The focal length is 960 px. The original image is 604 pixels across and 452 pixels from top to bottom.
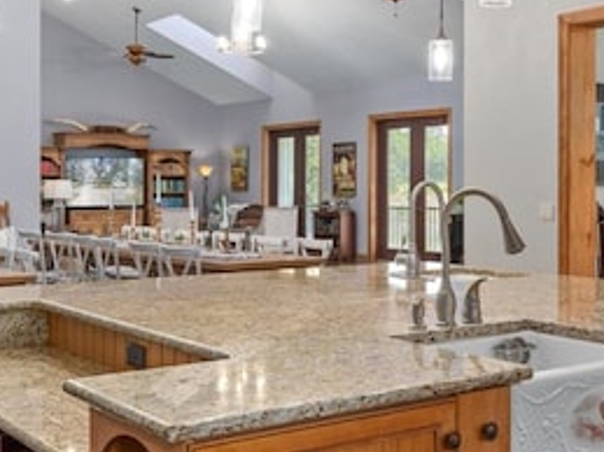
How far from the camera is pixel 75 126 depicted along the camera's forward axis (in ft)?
49.7

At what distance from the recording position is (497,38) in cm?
615

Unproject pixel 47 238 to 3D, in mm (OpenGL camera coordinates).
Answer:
(-2180, -107, -8281)

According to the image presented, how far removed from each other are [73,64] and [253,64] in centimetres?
289

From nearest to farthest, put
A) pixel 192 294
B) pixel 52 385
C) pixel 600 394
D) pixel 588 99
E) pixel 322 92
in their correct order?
pixel 600 394 → pixel 52 385 → pixel 192 294 → pixel 588 99 → pixel 322 92

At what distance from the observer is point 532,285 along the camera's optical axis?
3388mm

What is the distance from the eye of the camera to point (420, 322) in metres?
2.43

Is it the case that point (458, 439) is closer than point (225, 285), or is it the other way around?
point (458, 439)

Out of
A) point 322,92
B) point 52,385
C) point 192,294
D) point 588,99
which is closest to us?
point 52,385

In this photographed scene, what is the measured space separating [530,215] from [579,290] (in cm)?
279

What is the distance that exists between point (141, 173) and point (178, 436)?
14565mm

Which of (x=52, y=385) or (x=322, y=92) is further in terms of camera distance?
(x=322, y=92)

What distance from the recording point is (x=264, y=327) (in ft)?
8.09

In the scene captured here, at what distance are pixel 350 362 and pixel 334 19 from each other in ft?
33.8

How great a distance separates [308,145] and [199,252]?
8.88 meters

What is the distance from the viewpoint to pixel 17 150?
10.5 metres

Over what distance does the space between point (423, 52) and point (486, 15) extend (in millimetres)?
5653

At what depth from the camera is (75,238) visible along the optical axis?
7730 mm

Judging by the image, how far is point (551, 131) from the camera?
5799mm

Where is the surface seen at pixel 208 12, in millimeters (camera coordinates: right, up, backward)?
(-1254, 2879, -12864)

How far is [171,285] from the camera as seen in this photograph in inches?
137

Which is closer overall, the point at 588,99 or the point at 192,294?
the point at 192,294

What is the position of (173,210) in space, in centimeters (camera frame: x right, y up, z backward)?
(-212, 26, -1590)
